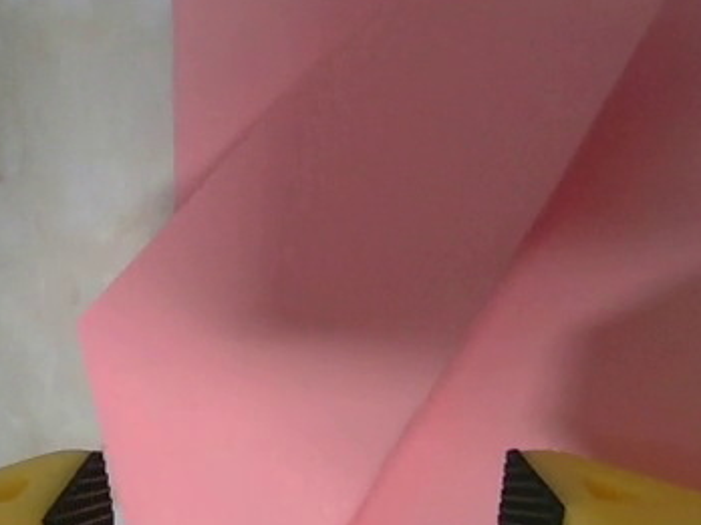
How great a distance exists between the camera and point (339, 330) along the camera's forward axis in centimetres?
11.7

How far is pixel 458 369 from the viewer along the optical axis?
0.112 m

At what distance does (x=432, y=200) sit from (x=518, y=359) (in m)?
0.023

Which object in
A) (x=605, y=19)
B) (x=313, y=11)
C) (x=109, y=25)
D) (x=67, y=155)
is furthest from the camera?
(x=67, y=155)

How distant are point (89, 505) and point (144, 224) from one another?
69 mm

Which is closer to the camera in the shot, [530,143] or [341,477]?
[530,143]

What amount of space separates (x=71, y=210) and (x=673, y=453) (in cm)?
12.0

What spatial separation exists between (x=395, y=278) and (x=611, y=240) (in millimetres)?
30

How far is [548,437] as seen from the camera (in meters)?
0.106

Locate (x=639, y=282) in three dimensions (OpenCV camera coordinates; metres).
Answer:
(0.033, 0.002, 0.092)

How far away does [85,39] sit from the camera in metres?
0.142

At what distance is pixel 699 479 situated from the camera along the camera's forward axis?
0.313 feet

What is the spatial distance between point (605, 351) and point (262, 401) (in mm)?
55

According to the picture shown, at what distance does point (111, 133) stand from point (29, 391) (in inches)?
3.33

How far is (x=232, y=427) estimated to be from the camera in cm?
13.2

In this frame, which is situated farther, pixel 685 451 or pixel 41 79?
pixel 41 79

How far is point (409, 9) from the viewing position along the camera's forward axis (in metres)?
0.098

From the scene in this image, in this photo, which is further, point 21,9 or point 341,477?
point 21,9

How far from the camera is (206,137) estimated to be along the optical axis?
0.130 meters

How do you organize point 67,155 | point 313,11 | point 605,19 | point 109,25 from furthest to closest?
point 67,155 > point 109,25 > point 313,11 > point 605,19

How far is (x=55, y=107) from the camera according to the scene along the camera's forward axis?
0.155 metres

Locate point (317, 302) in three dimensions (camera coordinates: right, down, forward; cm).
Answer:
(-0.5, 0.6, 11.8)

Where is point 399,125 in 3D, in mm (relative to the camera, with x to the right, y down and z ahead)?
(6, -18, 104)
